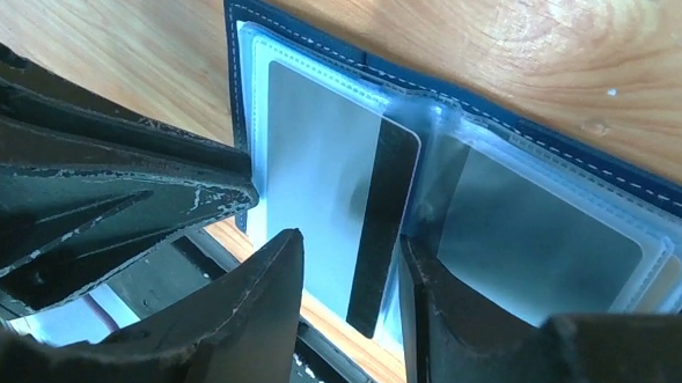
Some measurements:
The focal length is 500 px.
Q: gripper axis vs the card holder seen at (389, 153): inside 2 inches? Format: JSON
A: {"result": true}
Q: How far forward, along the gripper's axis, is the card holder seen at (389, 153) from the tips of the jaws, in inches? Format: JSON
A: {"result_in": 0.5}
